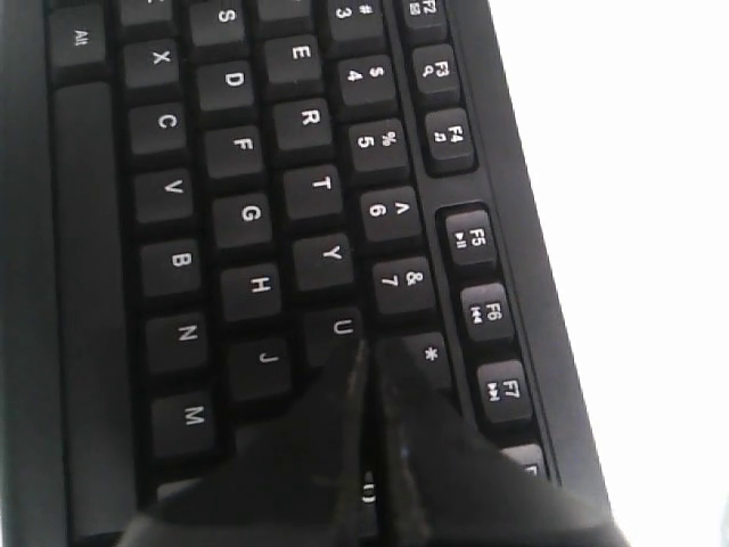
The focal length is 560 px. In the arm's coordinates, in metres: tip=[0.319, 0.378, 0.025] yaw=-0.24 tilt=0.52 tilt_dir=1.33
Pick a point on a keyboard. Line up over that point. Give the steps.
Keyboard: at (227, 172)
Where the gripper would land: (368, 402)
Offset right in the picture ≈ -0.038 m
Offset up in the picture ≈ 0.057 m
Picture right, in the arm's axes = (cos(yaw), sin(yaw)) = (cos(-0.24), sin(-0.24)) = (0.971, -0.238)
Picture up, in the arm's axes = (-sin(yaw), cos(yaw)) = (0.238, 0.971)
Move = offset right · picture right + offset up · picture up = -0.038 · (0.971, -0.238) + 0.057 · (0.238, 0.971) = (-0.023, 0.064) m
Target = tip + move = (0.319, 0.378) + (-0.023, 0.064) = (0.296, 0.442) m
Distance to move = √((-0.023)² + 0.064²) = 0.068 m
Lined up before the move (within 0.02 m)? 0.068 ≥ 0.02, so no
